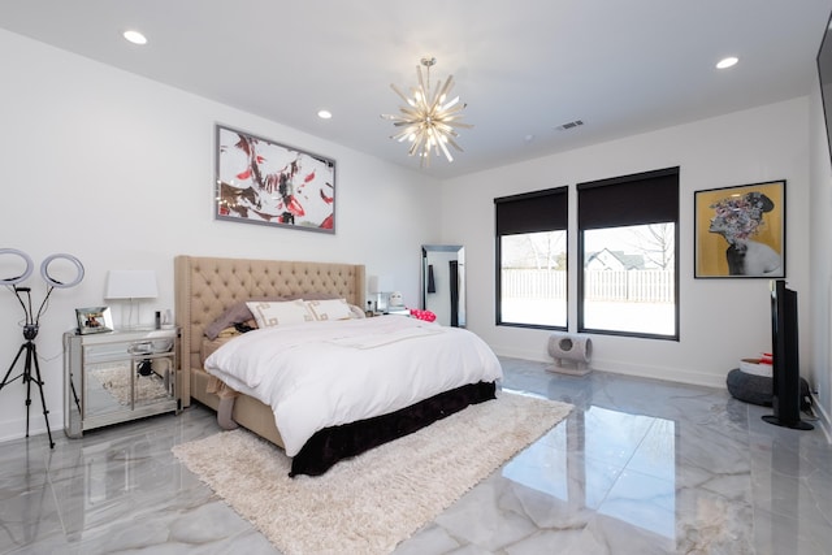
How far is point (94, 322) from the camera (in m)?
3.01
